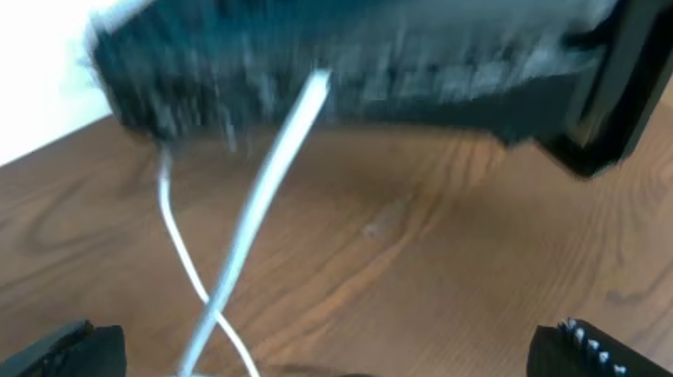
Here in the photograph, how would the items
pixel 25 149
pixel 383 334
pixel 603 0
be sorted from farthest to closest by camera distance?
pixel 25 149, pixel 383 334, pixel 603 0

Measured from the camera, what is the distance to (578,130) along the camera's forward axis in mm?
101

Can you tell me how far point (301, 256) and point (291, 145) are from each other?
0.47 metres

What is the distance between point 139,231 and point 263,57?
494mm

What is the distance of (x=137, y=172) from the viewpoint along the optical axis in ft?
1.89

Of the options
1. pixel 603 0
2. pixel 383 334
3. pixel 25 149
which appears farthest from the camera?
pixel 25 149

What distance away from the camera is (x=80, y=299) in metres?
0.48

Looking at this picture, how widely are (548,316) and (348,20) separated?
54.5 cm

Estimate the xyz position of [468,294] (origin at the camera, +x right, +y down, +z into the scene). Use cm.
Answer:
(13.2, 10.6, 55.3)

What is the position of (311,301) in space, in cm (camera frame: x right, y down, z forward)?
(-2.4, 10.5, 51.7)

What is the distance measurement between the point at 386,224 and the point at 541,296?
0.576ft

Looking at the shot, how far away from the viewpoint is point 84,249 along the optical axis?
50.8 cm

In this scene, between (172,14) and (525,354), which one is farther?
(525,354)

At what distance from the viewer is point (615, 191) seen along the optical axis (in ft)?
2.26

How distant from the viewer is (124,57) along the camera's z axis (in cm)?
7.8

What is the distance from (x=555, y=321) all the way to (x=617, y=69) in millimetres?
513

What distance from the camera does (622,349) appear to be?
0.08m

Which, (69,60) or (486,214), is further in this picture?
(486,214)

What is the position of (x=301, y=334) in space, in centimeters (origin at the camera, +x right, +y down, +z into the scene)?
(-3.2, 13.1, 49.5)

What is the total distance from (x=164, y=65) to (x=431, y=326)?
1.589 feet

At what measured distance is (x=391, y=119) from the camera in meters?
0.09

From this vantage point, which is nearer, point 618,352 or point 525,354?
point 618,352

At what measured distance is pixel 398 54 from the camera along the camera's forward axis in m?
0.08
